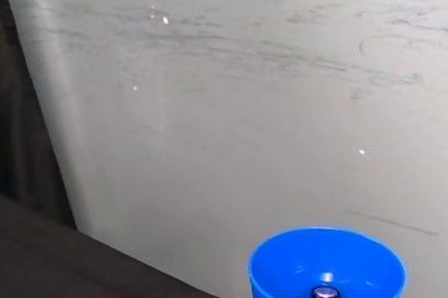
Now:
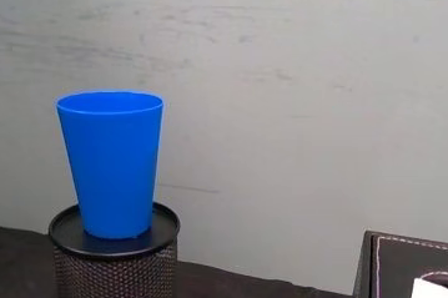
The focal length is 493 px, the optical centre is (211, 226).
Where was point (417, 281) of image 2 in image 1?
out of view
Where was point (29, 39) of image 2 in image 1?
[231, 44]
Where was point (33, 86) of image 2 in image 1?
[231, 94]
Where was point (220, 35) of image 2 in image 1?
out of view
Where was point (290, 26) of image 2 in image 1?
out of view
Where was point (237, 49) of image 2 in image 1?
out of view
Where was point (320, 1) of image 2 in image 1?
out of view
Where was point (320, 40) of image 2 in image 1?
out of view
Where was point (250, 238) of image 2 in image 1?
out of view
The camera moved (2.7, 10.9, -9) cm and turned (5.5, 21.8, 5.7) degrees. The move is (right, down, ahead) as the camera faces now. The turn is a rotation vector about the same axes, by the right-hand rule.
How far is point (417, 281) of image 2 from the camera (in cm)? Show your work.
Same point in image 1: out of view, so can't triangulate
Depth by eye ≈ 28.7 cm
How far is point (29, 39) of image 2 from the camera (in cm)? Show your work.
Same point in image 1: (231, 44)
Lens distortion: small
Without the rotation = (231, 44) rotated by (-5.5, -21.8, -5.7) degrees = (22, 95)
Disparity in y = 95 - 39 = 56 px
Pixels from centre = 95 - 226 = -131 px
Depth = (focal length · move down - pixels from centre · move ahead) / disparity = (493 · 10.9 - (-131) · (-9)) / 56 = (5373.7 - 1179) / 56 = 4194.7 / 56 = 74.9 cm
